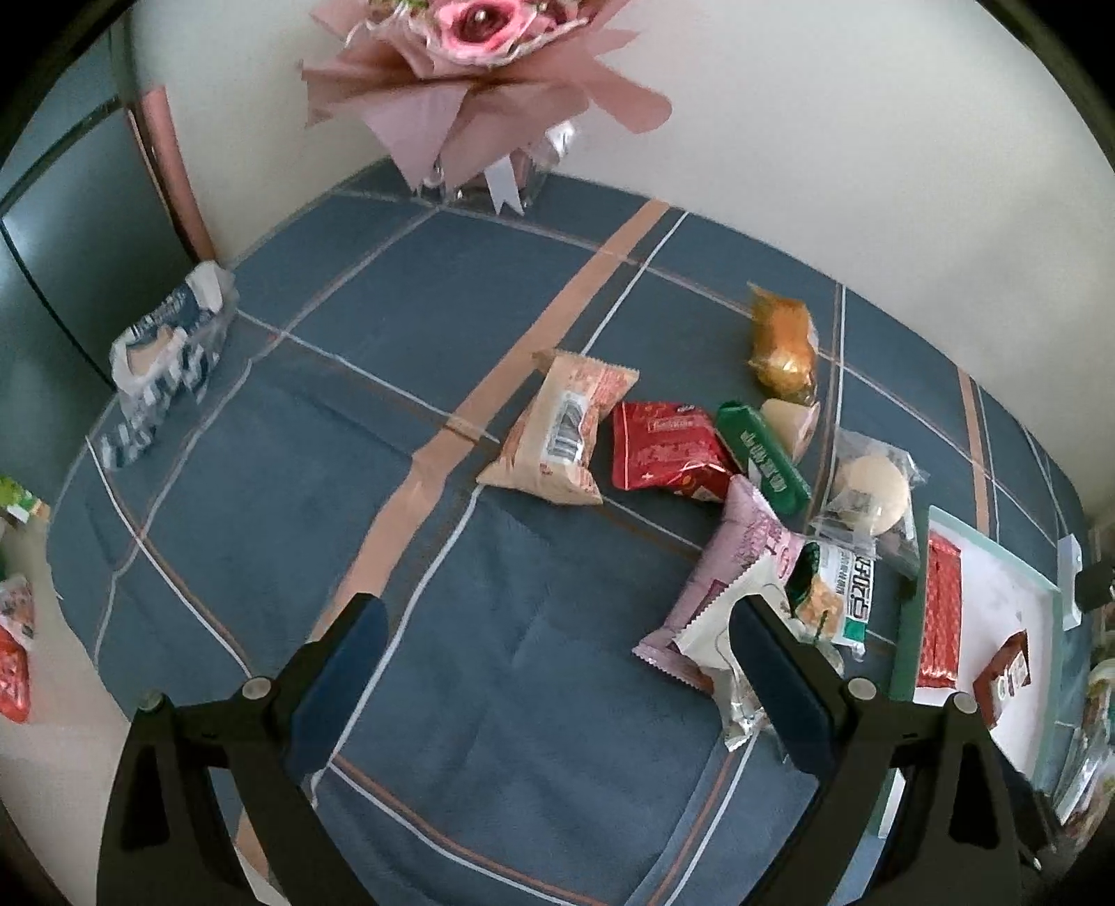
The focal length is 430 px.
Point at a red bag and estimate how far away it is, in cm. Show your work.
Pixel: (667, 444)
Edges: (614, 444), (729, 456)
Apparent span = √((729 − 614)² + (456 − 444)²) = 116 px
Real span ≈ 7.1 cm
Distance = focal length × real span ÷ apparent span = 430 × 7.1 ÷ 116 = 26.3 cm
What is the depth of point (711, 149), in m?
0.365
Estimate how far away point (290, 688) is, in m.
0.061
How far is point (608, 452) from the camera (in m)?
0.266
